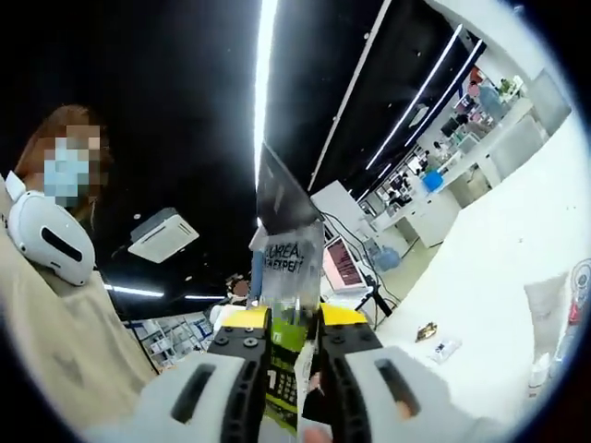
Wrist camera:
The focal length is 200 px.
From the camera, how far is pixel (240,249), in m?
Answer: I'd estimate 4.892m.
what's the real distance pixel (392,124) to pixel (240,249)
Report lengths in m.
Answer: Around 5.058m, point to point.
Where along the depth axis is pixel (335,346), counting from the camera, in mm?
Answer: The camera is 68mm from pixel (335,346).
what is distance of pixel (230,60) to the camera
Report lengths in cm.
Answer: 123.8cm or so.
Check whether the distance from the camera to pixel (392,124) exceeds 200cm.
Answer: yes
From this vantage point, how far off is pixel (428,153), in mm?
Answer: It's roughly 4529mm from the lens.
